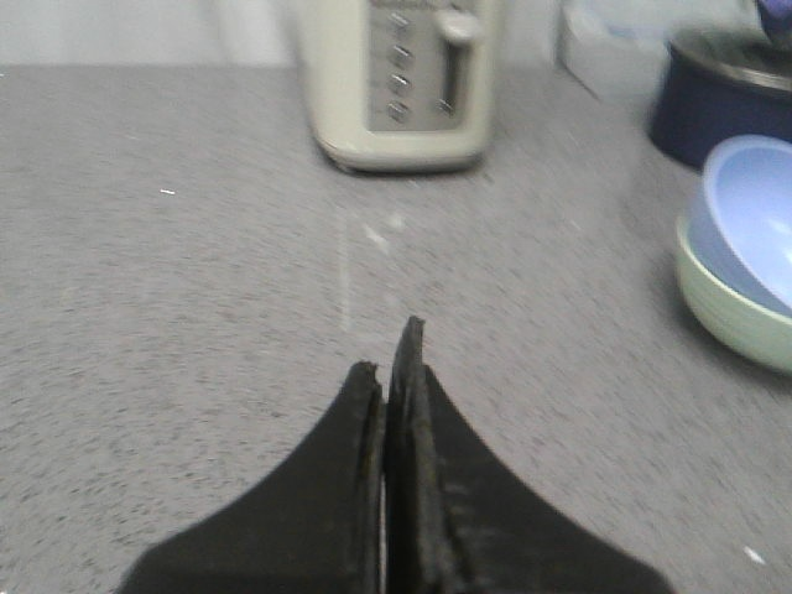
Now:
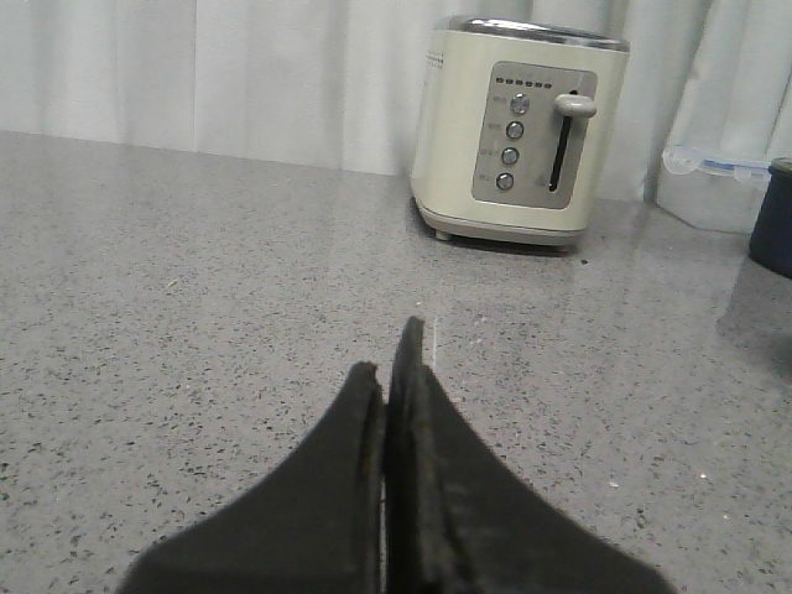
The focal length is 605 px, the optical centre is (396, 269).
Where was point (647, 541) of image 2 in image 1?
hidden
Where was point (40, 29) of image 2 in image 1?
out of view
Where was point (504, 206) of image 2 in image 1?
[403, 137]
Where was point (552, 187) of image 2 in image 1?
[450, 112]
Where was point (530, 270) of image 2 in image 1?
[434, 202]
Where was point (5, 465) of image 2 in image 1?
out of view
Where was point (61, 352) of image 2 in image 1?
out of view
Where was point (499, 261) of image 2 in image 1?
[403, 194]
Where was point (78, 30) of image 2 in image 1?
out of view
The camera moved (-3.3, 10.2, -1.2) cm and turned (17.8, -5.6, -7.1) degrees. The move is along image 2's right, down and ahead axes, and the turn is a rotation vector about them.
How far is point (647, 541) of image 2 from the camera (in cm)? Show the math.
Match in image 1: hidden, so can't triangulate
Depth by eye ≈ 22.5 cm
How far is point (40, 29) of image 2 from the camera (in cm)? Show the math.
Match in image 1: out of view, so can't triangulate
Depth by eye ≈ 69.2 cm
